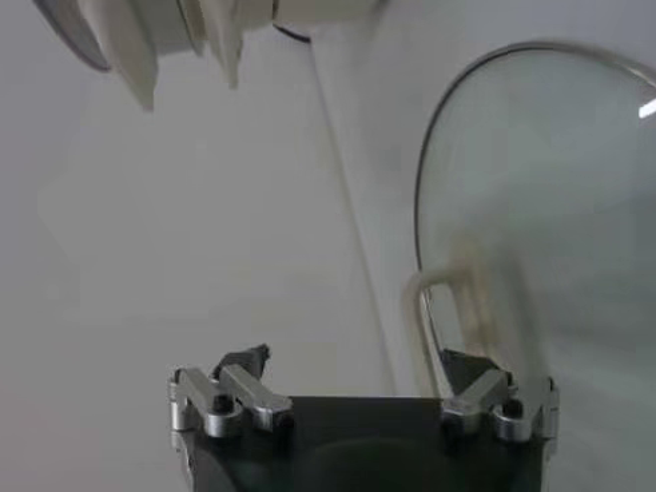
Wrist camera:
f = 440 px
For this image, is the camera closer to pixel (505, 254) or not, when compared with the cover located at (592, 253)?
no
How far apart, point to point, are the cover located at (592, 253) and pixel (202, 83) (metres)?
about 0.529 m
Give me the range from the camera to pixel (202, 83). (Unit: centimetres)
about 58.3 cm
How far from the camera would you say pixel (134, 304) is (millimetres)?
about 547 mm
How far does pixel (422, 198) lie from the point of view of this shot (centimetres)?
about 35.7 cm
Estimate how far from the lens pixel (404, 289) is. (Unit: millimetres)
about 457 mm
